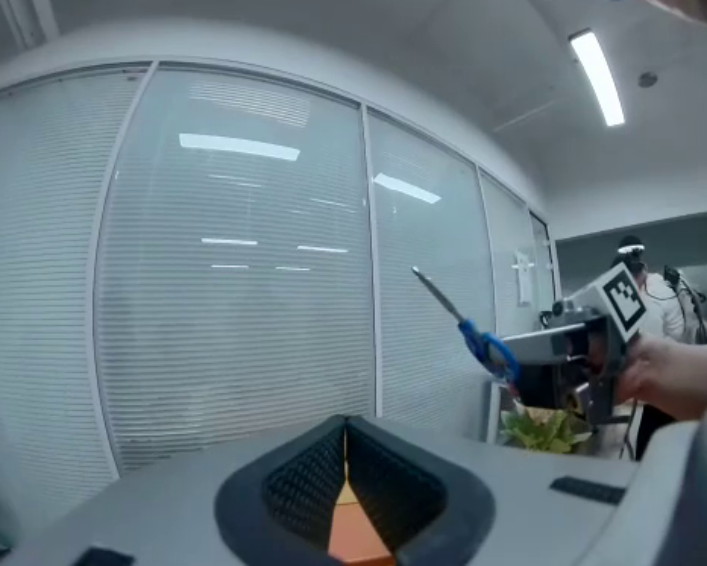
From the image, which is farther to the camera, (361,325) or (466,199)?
(466,199)

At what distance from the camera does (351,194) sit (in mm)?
1024

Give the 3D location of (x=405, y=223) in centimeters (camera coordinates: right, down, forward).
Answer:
(26.9, -30.6, 116.4)

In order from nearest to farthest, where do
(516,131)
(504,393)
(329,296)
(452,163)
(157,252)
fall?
(157,252) < (329,296) < (504,393) < (452,163) < (516,131)

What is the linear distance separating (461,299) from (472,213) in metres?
0.655

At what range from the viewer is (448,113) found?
162.9 centimetres

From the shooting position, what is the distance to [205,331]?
66.7 cm

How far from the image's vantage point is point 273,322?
2.581 feet

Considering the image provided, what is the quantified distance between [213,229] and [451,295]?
4.010 feet

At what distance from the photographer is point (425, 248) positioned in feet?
3.984

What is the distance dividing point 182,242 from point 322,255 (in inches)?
20.48

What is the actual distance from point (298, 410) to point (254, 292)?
0.481 m

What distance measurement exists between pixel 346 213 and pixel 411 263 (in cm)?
41.1

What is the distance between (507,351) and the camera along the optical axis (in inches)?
7.49

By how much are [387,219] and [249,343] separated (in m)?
0.831

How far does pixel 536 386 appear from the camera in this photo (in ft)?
0.593

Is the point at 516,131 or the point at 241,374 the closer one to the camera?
the point at 241,374

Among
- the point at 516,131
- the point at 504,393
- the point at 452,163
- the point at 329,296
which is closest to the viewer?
the point at 329,296

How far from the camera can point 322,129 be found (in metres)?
1.001

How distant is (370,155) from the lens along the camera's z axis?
110.9 cm

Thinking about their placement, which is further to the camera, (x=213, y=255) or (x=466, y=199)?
(x=466, y=199)

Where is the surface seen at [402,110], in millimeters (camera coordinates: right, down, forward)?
(334, -1138, 1329)

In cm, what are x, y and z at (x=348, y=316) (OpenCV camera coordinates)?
(-2.1, 13.8, 93.6)
